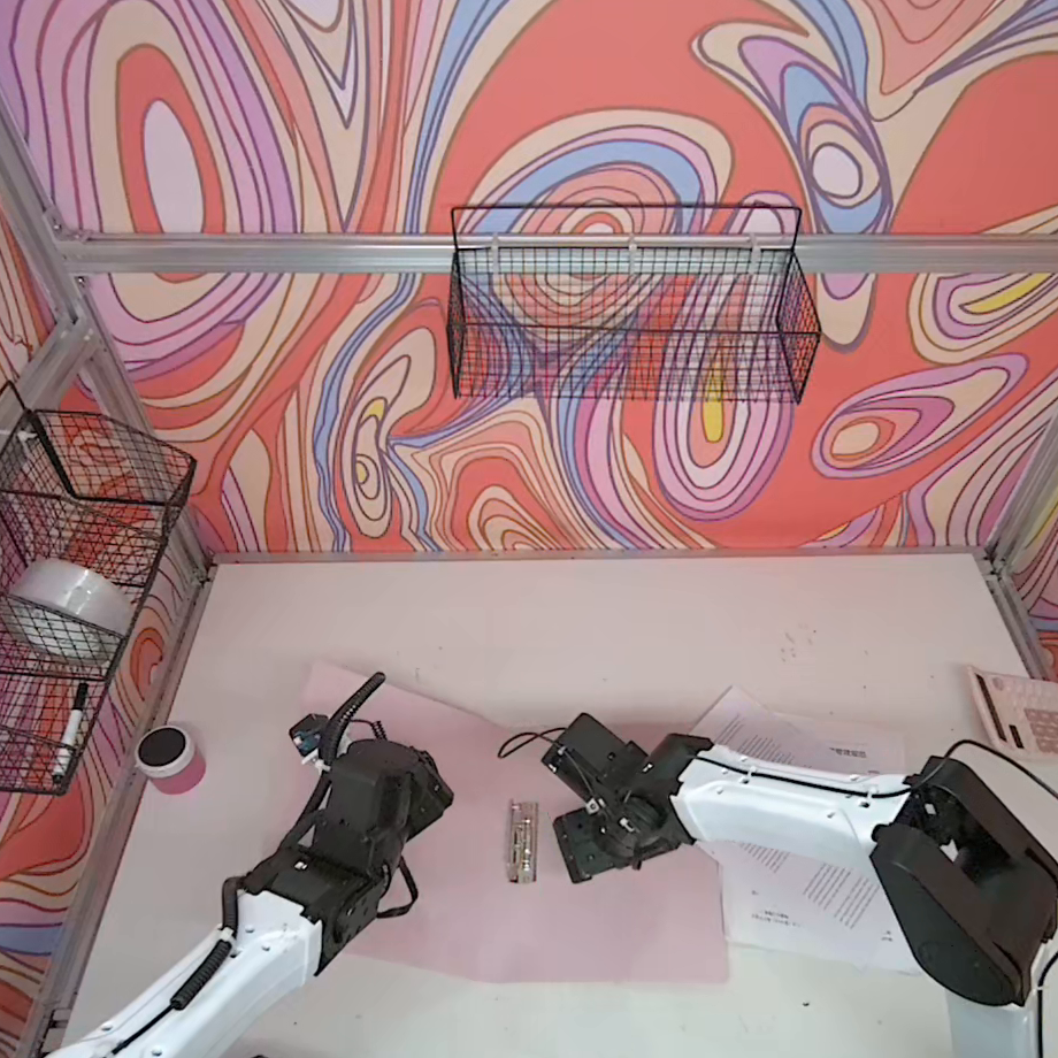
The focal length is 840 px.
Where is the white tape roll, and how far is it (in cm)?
(70, 591), 73.4 cm
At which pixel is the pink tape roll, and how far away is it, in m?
(163, 752), 0.957 m
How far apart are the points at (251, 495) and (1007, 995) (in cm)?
107.1
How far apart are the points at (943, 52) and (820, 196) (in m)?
0.159
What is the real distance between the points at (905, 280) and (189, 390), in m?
0.880
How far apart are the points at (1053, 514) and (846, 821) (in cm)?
86.3
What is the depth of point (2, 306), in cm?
85.5
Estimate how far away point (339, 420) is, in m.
1.110
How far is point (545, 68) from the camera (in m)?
0.821
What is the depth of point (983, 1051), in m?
0.592
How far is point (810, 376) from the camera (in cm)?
84.4
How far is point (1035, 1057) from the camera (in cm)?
59.1
